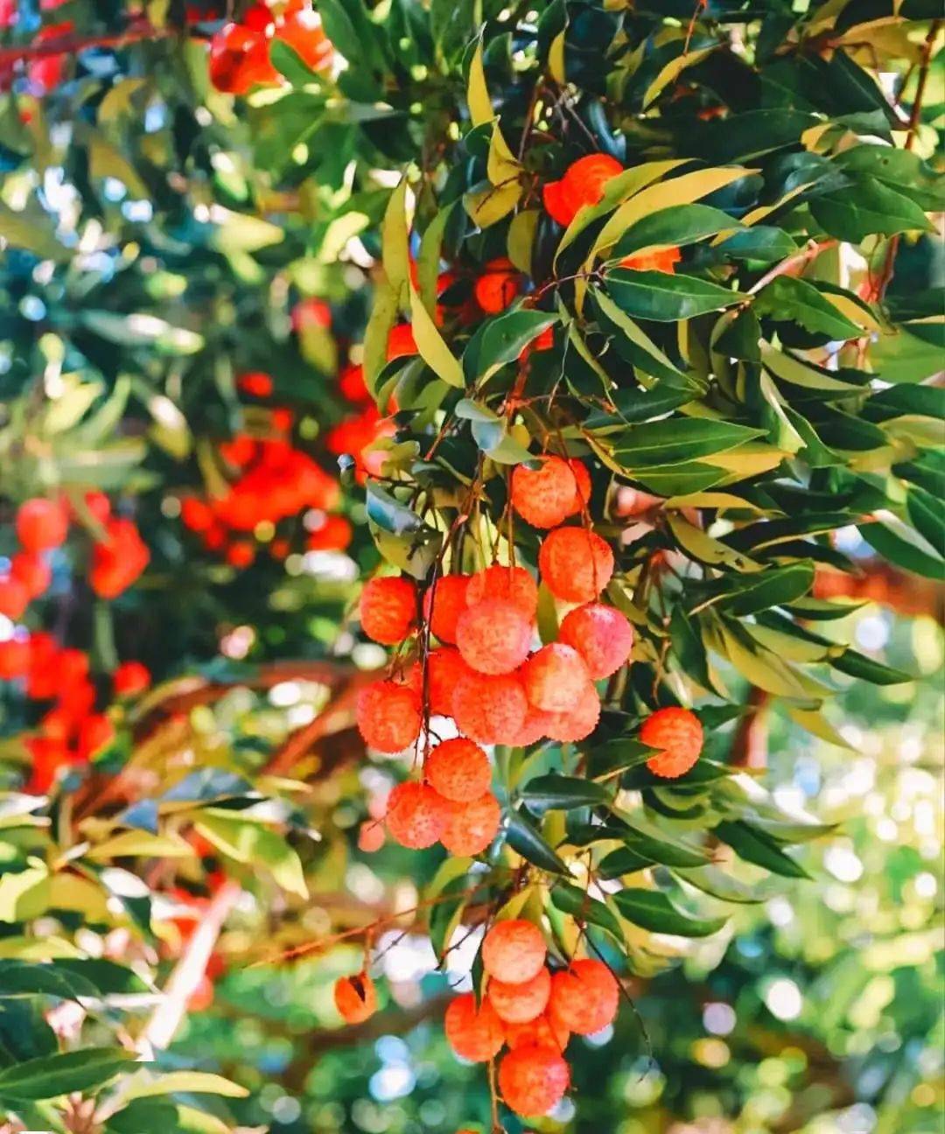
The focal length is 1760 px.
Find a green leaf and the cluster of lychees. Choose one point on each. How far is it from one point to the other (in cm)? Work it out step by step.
Green leaf: pixel (678, 441), depth ≈ 76.4 cm
Cluster of lychees: pixel (493, 663), depth ≈ 74.9 cm
Offset across the image ≈ 12.5 cm
Depth offset = 76.4 − 74.9 = 1.5 cm
Total distance = √(offset across the image² + depth offset²) = √(12.5² + 1.5²) = 12.6 cm
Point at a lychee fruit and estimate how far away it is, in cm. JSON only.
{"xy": [575, 563], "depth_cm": 78.4}
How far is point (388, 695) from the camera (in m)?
0.80
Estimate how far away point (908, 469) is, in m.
0.93
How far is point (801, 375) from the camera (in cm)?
84.4
